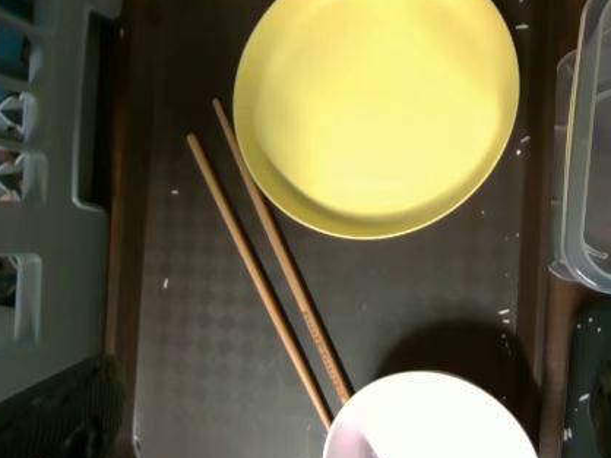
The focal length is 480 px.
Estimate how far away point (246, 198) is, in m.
0.339
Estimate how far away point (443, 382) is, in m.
0.265
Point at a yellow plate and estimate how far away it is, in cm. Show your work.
Position in the image: (376, 84)
Edges: (234, 100), (516, 100)
Apparent size = 516 - 234 = 282 px
Real size ~ 18.5 cm
Depth = focal length * real size / apparent size = 480 * 18.5 / 282 = 31.5 cm
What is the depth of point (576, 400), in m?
0.280
